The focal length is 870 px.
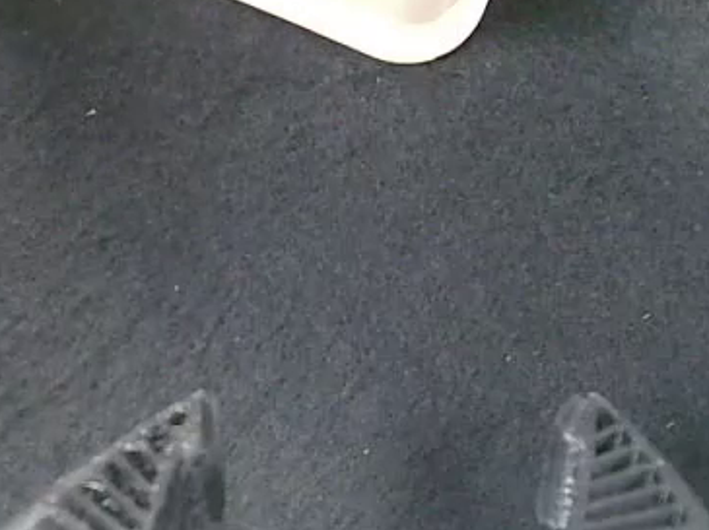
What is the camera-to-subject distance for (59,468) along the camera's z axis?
0.173 metres

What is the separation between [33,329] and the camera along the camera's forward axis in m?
0.181

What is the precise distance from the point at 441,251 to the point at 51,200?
86mm

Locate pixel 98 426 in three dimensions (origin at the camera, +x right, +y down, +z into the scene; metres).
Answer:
(-0.053, 0.033, 0.176)

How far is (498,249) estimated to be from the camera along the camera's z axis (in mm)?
193

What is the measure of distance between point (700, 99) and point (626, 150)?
22 millimetres

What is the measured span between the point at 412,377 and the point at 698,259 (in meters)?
0.068

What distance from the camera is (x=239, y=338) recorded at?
183 mm

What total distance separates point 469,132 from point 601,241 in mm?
38

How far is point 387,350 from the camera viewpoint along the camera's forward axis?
0.185 meters

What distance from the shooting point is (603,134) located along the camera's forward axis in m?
0.203

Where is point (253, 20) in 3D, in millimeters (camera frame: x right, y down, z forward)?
(-23, -56, 206)

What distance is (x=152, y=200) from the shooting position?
191 mm

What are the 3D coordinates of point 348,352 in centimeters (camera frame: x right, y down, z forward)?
(-0.1, 1.8, 18.4)

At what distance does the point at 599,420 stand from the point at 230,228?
0.092m

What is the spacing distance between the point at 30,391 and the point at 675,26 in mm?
167

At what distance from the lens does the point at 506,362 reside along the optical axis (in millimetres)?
186

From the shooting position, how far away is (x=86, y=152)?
19.3cm
